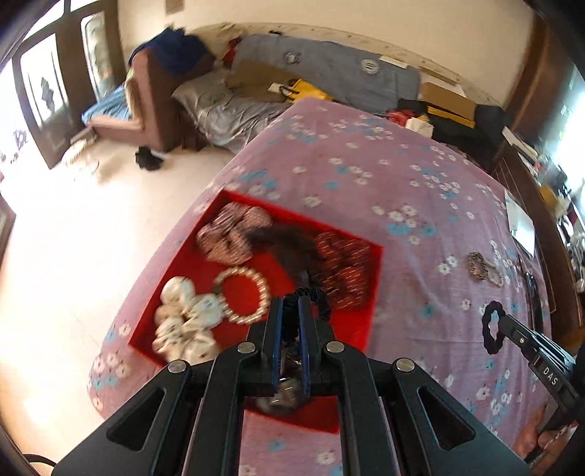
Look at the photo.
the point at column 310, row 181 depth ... 15.0 in.
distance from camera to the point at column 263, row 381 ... 2.6 in.
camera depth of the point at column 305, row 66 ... 48.6 in.
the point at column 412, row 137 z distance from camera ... 21.4 in.
